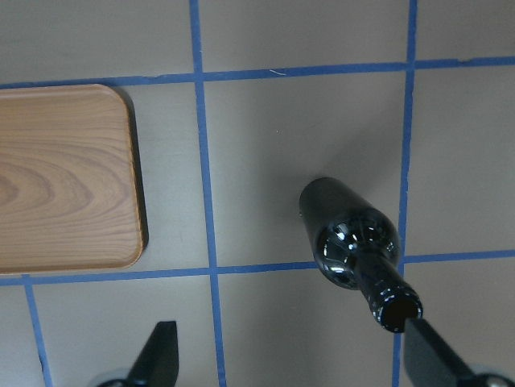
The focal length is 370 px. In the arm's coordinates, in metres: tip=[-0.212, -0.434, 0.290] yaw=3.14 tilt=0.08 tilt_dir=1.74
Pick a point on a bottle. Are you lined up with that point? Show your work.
Bottle: pixel (352, 238)
Spot straight below the gripper: (267, 193)
Error right in the picture ≈ 0.061 m
Error up in the picture ≈ -0.004 m
Picture right, in the arm's axes = (cos(yaw), sin(yaw)) = (cos(3.14), sin(3.14)) = (-1.000, 0.002)
Picture up, in the arm's axes = (-sin(yaw), cos(yaw)) = (-0.002, -1.000)
Move = error right * picture right + error up * picture up = 0.061 * (-1.000, 0.002) + (-0.004) * (-0.002, -1.000) = (-0.061, 0.004) m
Goal = tip + move = (-0.212, -0.434) + (-0.061, 0.004) = (-0.273, -0.430) m
Distance to move = sqrt((-0.061)^2 + 0.004^2) = 0.061 m
Lined up (within 0.02 m)? 0.061 >= 0.02, so no
